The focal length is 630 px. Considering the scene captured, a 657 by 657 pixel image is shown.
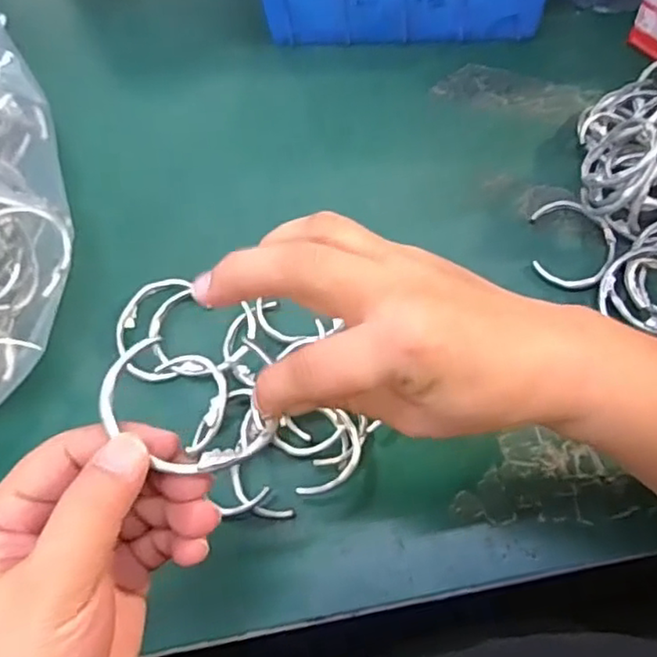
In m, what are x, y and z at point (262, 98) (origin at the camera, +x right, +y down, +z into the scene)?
(-0.051, -0.180, 0.483)

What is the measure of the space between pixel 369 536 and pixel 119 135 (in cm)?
33.9

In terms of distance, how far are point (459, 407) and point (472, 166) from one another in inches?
10.50

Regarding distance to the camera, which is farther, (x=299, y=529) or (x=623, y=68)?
(x=623, y=68)

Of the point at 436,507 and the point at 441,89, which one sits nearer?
the point at 436,507

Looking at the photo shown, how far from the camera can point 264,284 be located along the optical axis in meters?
0.219

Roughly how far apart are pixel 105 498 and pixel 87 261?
0.810 ft

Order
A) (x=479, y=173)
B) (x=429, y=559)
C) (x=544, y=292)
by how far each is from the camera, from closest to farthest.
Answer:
(x=429, y=559) < (x=544, y=292) < (x=479, y=173)

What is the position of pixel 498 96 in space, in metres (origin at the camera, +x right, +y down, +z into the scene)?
(0.132, -0.180, 0.462)

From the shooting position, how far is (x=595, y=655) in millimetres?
239

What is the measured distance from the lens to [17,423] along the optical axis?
399mm

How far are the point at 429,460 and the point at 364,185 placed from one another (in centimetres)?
19.7

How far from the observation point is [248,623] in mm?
332

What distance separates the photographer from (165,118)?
48.3 centimetres

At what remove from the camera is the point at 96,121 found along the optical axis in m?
0.480

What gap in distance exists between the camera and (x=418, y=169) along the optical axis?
0.440 meters

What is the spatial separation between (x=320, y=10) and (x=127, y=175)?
19.4 cm

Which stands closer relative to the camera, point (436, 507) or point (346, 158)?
point (436, 507)

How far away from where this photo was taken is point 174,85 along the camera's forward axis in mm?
495

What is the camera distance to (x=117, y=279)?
429 mm

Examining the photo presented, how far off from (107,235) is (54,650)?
0.291 meters

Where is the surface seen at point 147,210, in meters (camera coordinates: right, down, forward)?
(-0.127, -0.085, 0.452)

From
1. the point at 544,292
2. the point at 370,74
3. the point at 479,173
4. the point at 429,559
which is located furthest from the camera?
the point at 370,74
